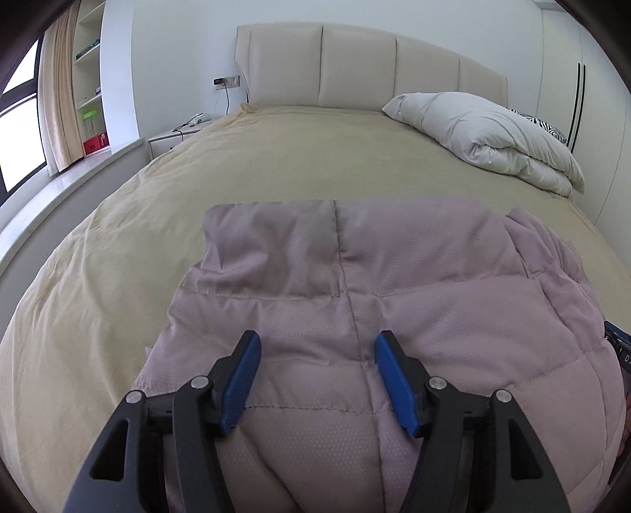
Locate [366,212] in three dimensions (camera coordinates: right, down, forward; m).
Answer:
(0.035, -0.042, 0.166)

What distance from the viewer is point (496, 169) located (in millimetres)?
562

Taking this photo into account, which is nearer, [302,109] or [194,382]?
[194,382]

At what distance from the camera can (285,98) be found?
1124 millimetres

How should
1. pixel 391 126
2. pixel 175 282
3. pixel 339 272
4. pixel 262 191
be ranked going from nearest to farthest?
pixel 339 272
pixel 175 282
pixel 262 191
pixel 391 126

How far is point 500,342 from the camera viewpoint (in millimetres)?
108

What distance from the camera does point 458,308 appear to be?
0.126 m

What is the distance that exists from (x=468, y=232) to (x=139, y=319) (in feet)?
0.877

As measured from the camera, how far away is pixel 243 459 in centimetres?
7.2

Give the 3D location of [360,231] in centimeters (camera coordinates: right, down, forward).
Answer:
(2.9, -2.7, 15.9)

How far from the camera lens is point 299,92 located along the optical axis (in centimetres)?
109.8

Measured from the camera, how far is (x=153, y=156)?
1141 mm

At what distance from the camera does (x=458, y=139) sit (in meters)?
0.597

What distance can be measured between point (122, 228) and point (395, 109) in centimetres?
127.6

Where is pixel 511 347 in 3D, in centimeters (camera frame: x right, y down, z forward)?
(11.7, 4.6, 10.4)

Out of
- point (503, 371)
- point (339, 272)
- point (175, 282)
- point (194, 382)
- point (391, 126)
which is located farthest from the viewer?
point (391, 126)

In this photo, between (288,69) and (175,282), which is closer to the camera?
(175,282)

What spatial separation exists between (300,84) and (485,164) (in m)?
1.079

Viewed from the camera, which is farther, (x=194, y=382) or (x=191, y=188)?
(x=191, y=188)

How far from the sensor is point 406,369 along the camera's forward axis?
0.084m

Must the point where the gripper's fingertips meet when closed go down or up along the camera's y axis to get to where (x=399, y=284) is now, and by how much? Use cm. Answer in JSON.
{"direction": "up", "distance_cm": 2.7}

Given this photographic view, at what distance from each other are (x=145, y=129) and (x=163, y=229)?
4.892ft

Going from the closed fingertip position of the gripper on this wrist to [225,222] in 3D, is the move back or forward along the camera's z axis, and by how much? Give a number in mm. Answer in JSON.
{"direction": "forward", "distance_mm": 26}

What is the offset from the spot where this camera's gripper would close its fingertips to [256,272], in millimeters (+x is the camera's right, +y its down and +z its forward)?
(-37, -34, 14)

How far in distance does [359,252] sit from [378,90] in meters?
1.388

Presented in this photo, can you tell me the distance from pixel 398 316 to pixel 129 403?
13.5cm

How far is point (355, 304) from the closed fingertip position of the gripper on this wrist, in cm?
2.8
